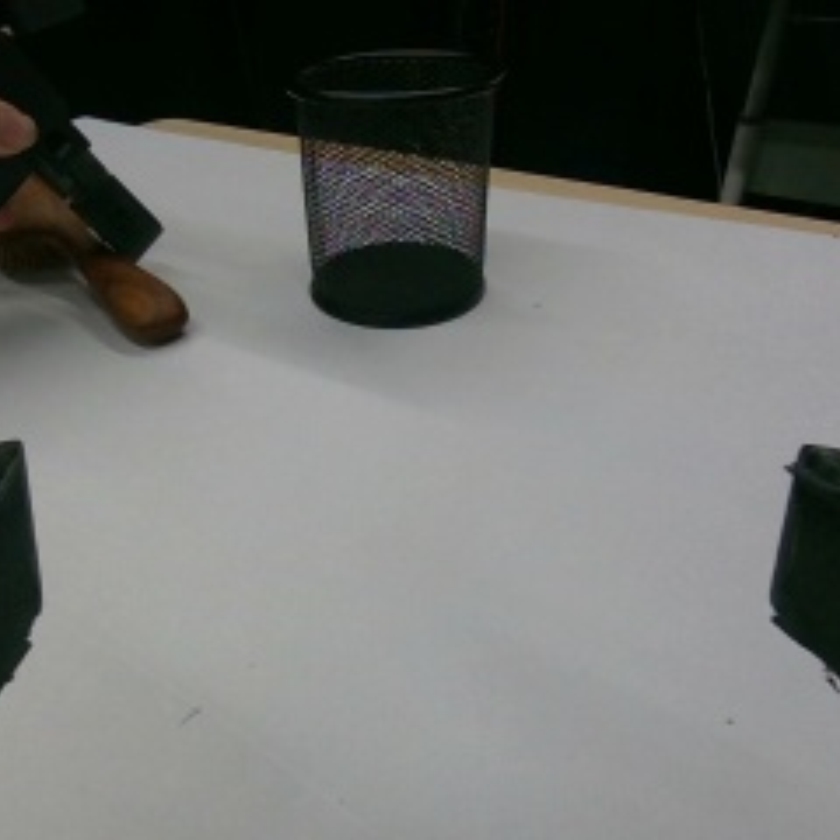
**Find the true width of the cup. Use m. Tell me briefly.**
In reality, the cup is 0.076 m wide.

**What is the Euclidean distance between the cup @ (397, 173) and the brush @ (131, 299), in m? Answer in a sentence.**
The vector from the cup to the brush has a length of 0.127 m.

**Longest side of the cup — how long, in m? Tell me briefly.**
The length of the cup is about 0.125 m.

